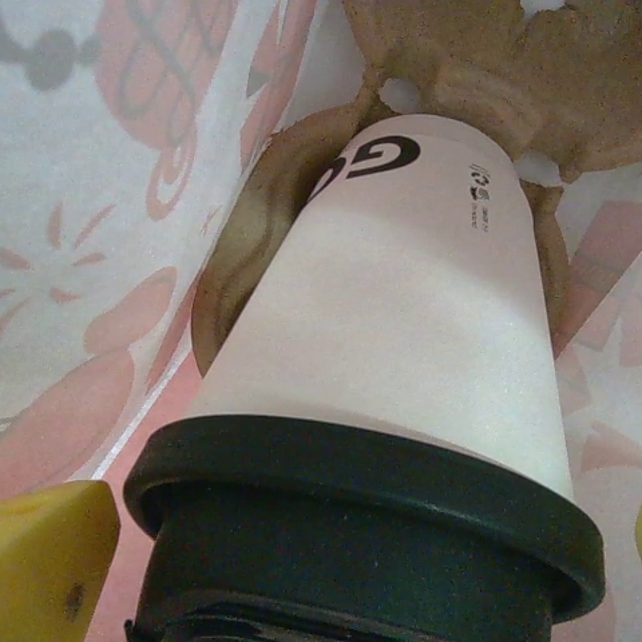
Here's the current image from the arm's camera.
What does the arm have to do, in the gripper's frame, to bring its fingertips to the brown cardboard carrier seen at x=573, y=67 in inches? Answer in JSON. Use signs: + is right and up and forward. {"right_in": 2.4, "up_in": 2.7, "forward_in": 4.4}
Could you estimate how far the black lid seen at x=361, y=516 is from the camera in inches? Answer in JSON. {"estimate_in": 2.8}
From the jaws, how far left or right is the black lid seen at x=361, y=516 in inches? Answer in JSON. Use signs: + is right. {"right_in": -0.1}
